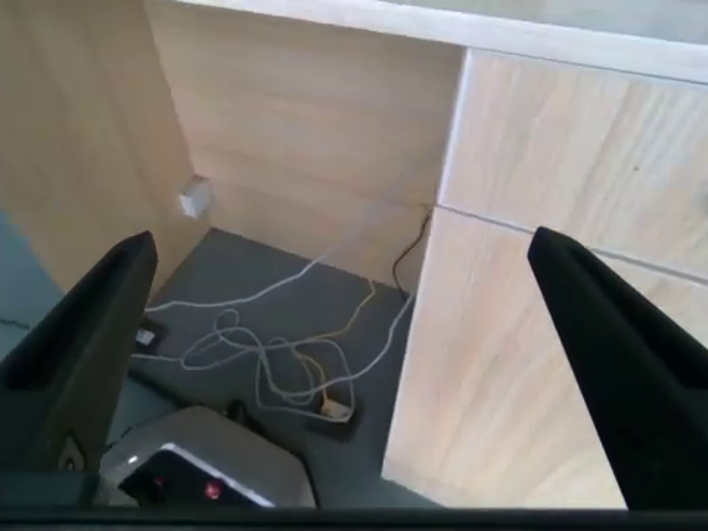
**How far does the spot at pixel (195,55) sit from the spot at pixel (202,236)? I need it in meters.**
Around 0.595 m

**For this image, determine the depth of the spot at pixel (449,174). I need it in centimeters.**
Around 33.5 cm

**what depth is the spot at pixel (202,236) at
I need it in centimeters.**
Around 146.7 cm

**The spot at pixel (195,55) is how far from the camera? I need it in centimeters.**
Around 101.4 cm

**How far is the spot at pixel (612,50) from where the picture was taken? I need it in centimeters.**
Around 26.9 cm

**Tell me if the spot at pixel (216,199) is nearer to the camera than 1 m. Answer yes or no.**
No

